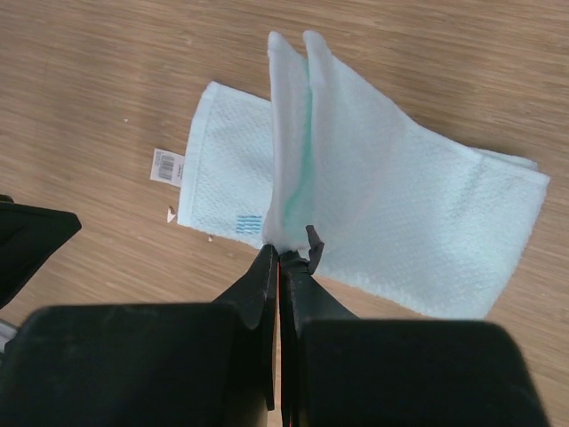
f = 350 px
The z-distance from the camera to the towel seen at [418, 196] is 248 millimetres.
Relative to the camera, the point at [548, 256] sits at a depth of 249 millimetres.
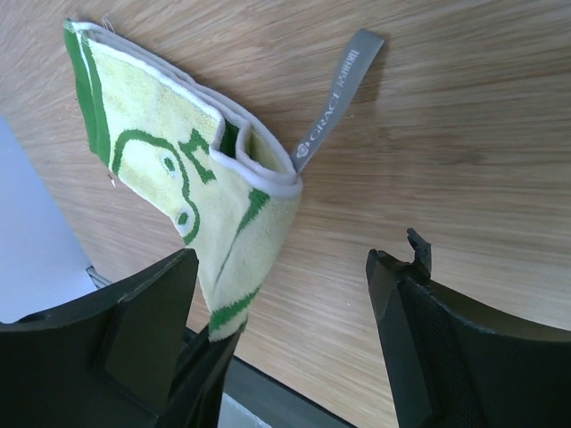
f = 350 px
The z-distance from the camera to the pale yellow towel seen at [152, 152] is 253 millimetres.
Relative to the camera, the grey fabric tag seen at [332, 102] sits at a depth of 147 millimetres.
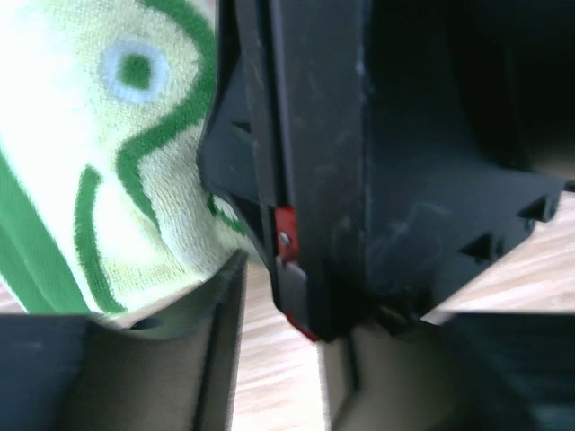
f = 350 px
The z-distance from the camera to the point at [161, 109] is 155 millimetres.
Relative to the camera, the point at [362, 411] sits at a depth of 69 millimetres.
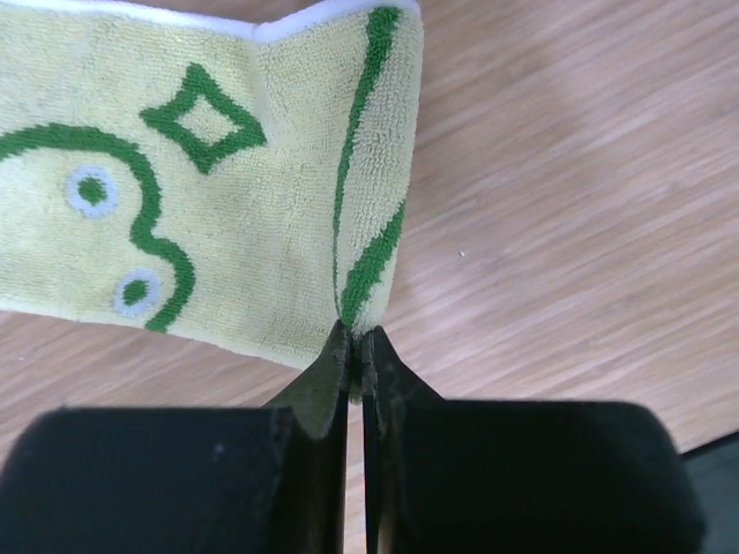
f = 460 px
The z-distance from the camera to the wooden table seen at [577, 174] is 192 millimetres.
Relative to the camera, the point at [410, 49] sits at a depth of 145 millimetres.
